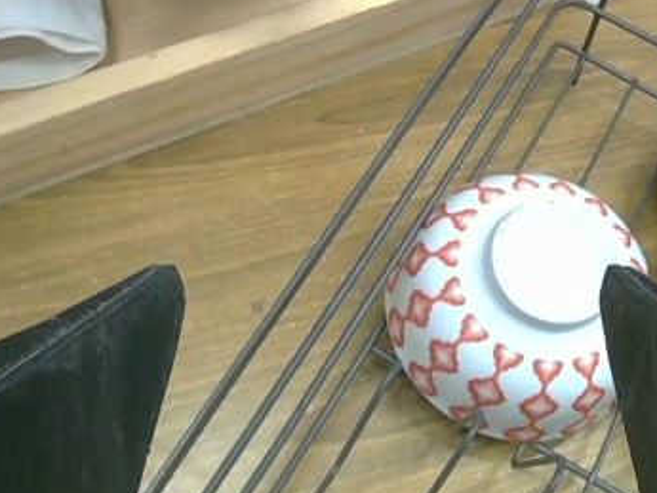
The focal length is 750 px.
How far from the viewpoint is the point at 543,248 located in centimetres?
27.3

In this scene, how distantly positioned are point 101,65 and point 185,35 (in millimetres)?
45

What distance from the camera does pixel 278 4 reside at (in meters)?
0.407

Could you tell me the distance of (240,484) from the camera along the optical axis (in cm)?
32.3

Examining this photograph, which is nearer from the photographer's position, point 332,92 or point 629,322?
point 629,322

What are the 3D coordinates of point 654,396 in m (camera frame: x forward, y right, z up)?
(0.115, 0.052, -0.024)

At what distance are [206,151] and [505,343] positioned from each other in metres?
0.184

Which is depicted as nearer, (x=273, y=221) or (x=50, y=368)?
(x=50, y=368)

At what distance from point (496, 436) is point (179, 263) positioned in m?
0.162

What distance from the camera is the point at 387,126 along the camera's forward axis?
1.263 feet

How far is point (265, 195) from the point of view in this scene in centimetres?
37.0

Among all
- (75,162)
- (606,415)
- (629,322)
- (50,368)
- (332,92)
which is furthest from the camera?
(332,92)

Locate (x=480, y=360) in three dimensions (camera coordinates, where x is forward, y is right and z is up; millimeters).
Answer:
(277, 57, -42)

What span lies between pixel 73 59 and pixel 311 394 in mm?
203

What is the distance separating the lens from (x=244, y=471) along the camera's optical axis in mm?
326

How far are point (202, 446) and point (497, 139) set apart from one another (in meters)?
0.198

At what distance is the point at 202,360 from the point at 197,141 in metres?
0.110

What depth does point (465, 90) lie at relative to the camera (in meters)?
0.392

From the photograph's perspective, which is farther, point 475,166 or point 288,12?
point 475,166

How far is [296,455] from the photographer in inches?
12.74

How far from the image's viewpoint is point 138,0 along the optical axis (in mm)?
405

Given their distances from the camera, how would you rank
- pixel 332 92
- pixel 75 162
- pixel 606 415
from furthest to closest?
pixel 332 92 > pixel 75 162 > pixel 606 415

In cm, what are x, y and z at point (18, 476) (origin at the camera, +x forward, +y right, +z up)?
(9.8, -3.7, -2.8)
